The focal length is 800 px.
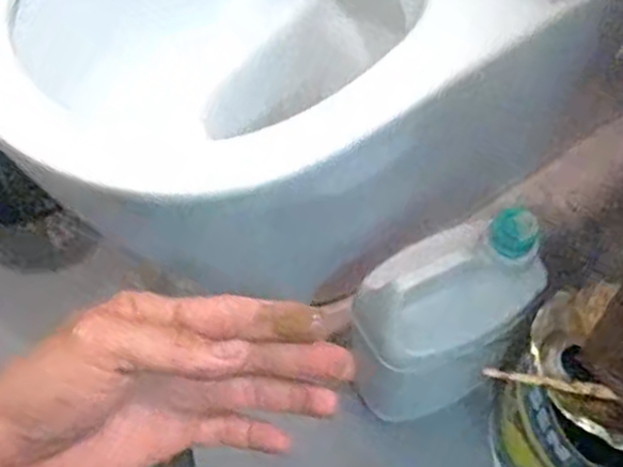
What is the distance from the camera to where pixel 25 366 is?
0.325 meters

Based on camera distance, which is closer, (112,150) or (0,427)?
(0,427)

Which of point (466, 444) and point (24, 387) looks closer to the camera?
point (24, 387)

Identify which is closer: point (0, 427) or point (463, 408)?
point (0, 427)

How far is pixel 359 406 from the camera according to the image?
833 millimetres

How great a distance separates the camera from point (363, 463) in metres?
0.824

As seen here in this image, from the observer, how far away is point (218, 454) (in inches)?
31.54

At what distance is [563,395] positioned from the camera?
628mm

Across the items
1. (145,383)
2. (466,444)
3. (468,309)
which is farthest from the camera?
(466,444)

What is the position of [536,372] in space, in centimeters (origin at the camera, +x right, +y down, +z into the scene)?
(18.0, 11.1, 62.9)

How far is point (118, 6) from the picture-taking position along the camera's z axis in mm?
698

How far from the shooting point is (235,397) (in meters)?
0.372

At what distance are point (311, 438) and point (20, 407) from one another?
1.750 ft

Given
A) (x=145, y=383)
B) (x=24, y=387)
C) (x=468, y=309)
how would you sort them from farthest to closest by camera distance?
(x=468, y=309)
(x=145, y=383)
(x=24, y=387)

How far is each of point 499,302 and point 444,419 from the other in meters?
0.180

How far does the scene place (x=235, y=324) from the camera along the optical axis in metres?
0.360

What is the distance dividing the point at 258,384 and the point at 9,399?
10.6 cm

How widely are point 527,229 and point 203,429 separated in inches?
15.07

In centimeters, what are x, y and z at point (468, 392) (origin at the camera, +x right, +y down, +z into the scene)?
(16.5, 16.7, 82.8)

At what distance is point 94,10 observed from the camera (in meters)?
0.687

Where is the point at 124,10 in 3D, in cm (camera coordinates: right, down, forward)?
(-16.1, -19.3, 70.2)

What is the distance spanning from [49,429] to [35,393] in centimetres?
1.6

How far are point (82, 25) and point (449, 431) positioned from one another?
52.6cm
